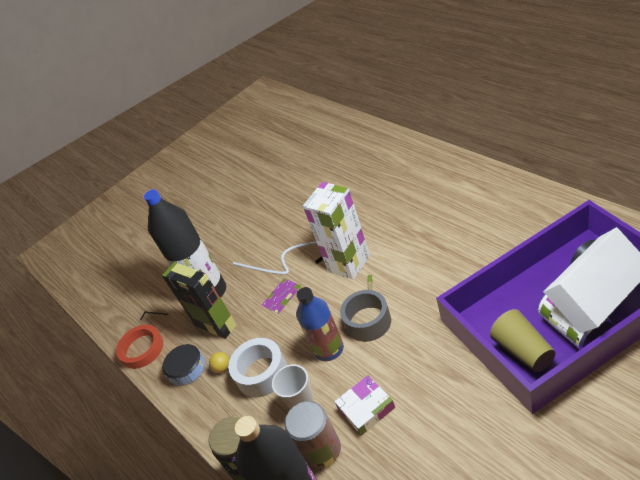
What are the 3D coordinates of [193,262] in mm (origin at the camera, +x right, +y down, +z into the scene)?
(-273, 49, 1426)

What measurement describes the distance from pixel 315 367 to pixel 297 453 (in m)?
0.362

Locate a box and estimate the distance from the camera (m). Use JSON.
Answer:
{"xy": [597, 281], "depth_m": 1.121}

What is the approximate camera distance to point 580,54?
10.597 feet

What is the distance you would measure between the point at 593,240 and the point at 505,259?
0.551 ft

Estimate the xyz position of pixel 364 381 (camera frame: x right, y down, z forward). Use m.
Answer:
(0.083, 0.264, 1.230)

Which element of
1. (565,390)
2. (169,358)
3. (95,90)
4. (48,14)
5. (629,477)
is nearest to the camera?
(629,477)

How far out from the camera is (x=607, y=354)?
1142 millimetres

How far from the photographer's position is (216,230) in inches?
66.74

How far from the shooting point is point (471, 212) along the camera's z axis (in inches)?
58.95

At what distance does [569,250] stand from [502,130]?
5.756 feet

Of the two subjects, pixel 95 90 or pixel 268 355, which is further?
pixel 95 90

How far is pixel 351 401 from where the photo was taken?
120.8 centimetres

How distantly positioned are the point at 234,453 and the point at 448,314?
0.467 metres

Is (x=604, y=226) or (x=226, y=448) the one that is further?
(x=604, y=226)

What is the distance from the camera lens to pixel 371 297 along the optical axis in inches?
53.37

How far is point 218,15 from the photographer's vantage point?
4116mm

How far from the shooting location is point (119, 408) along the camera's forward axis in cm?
247.2
